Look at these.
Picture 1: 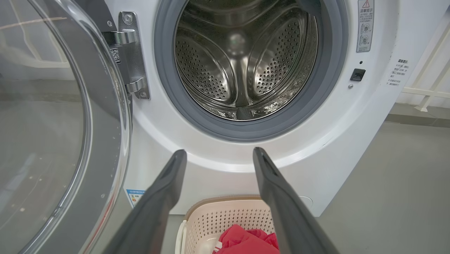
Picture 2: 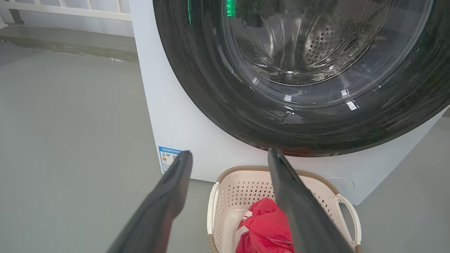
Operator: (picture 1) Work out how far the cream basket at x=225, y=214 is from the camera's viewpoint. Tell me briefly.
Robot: 43.2cm or so.
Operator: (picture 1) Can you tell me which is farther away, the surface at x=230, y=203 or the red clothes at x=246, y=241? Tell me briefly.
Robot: The surface at x=230, y=203 is the more distant one.
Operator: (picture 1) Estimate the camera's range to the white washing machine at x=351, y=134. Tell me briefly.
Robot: 33.8cm or so.
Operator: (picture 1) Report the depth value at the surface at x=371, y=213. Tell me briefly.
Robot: The camera is 52.3cm from the surface at x=371, y=213.
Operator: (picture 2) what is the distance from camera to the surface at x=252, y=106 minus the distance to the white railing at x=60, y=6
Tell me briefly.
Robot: Depth difference is -64.4cm.
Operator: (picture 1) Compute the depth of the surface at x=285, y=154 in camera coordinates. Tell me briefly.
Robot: Approximately 37.8cm.
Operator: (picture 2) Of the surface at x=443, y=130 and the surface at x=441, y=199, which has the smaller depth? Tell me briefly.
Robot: That would be the surface at x=441, y=199.
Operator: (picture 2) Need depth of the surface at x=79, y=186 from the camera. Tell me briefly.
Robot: Approximately 50.8cm.
